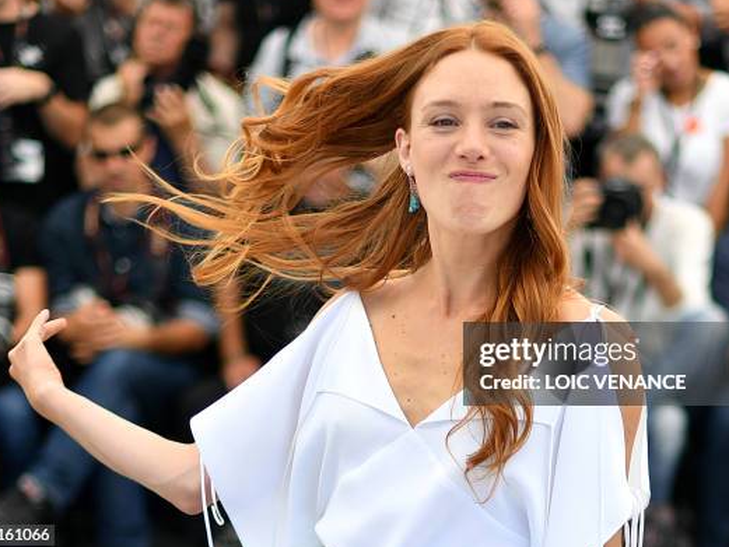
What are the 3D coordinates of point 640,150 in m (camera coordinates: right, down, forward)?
(1.09, -0.49, 12.81)

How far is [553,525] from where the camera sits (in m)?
6.04

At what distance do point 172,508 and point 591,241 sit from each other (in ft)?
6.43

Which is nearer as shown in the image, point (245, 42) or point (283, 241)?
point (283, 241)

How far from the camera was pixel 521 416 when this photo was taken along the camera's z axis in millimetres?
6116

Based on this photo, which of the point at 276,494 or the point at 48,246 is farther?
the point at 48,246

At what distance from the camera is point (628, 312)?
12.3 meters

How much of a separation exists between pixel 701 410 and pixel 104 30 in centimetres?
349

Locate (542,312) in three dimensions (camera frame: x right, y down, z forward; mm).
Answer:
(342, 75, 6225)

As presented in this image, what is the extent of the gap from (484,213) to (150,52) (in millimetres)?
7788

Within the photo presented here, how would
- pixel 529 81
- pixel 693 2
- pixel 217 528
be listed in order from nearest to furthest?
pixel 529 81 < pixel 217 528 < pixel 693 2

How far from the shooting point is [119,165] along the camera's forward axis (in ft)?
41.5

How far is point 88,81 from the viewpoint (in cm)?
1380

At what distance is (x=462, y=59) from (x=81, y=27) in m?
8.03

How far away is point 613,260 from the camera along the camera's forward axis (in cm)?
1249

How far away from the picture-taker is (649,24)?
45.4 ft

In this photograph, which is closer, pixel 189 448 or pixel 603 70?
pixel 189 448

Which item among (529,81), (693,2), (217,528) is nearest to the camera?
(529,81)

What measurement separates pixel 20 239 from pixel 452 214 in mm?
6592

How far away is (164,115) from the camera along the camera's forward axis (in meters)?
13.4

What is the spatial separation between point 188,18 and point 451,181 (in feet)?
25.8

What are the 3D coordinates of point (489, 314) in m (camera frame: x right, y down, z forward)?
(0.25, 0.08, 6.39)

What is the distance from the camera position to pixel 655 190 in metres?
12.9
